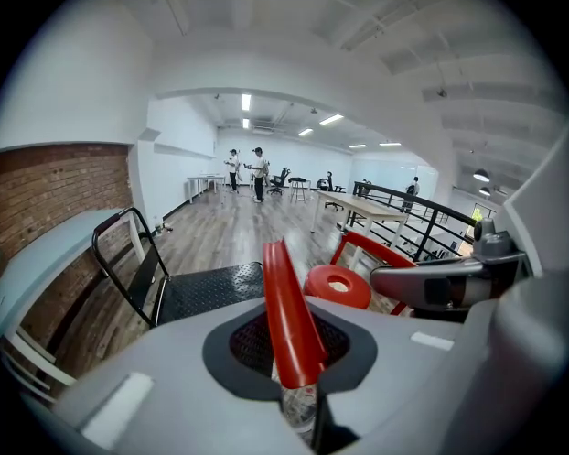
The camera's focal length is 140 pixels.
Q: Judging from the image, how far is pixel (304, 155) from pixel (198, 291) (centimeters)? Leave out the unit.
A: 701
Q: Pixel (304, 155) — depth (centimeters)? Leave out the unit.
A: 634
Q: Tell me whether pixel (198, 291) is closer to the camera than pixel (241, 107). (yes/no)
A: Yes.
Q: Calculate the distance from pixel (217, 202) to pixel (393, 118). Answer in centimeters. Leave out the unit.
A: 452
